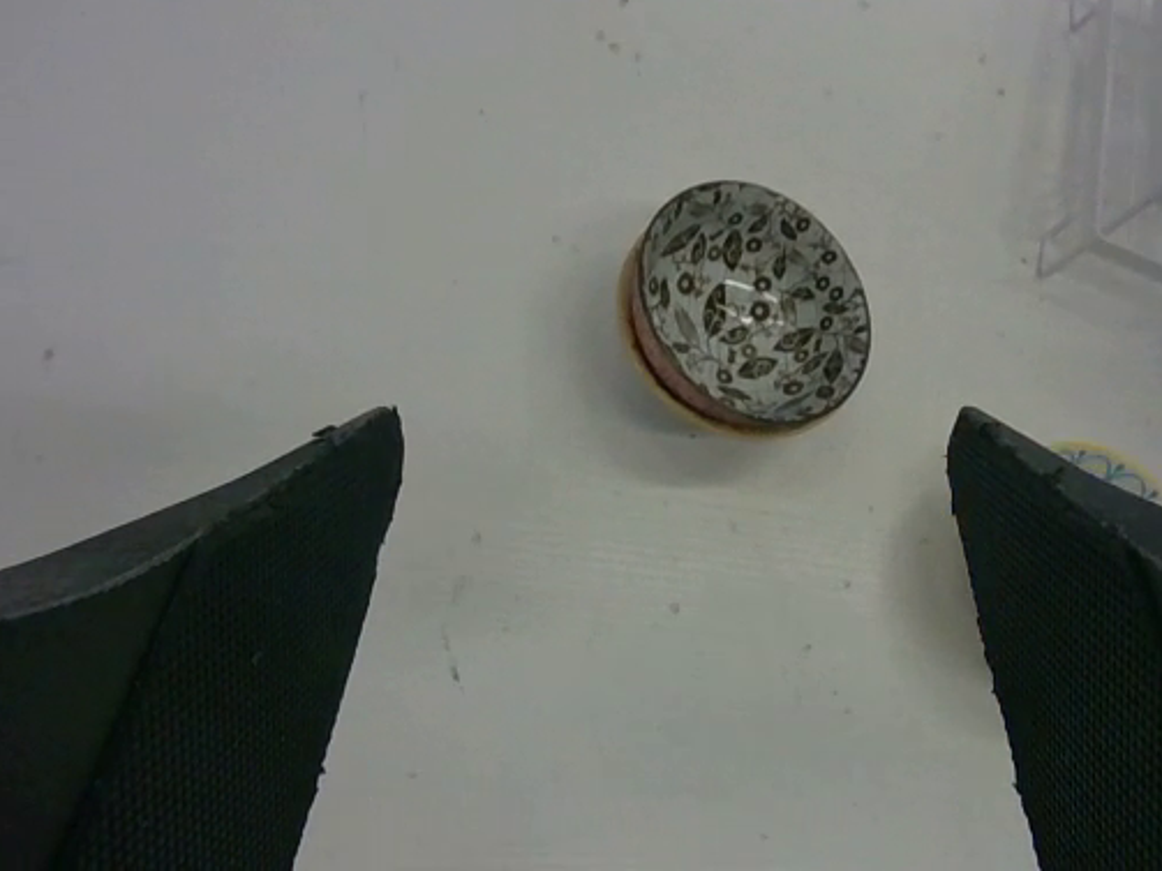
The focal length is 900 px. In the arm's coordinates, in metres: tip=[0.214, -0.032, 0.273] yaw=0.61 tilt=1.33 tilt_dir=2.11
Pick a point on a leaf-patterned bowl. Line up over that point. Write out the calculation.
Leaf-patterned bowl: pixel (749, 306)
Where the gripper would land: (511, 661)
Error right in the picture ≈ 0.098 m
Error up in the picture ≈ 0.168 m
Picture right, in the arm's axes = (cos(yaw), sin(yaw)) = (cos(0.61), sin(0.61)) = (0.820, 0.573)
Picture up, in the arm's axes = (-sin(yaw), cos(yaw)) = (-0.573, 0.820)
Move = error right × picture right + error up × picture up = 0.098 × (0.820, 0.573) + 0.168 × (-0.573, 0.820) = (-0.016, 0.194) m
Target = tip + move = (0.214, -0.032) + (-0.016, 0.194) = (0.198, 0.162) m
Distance to move = √((-0.016)² + 0.194²) = 0.195 m
Lined up already (within 0.02 m)? 0.195 ≥ 0.02, so no
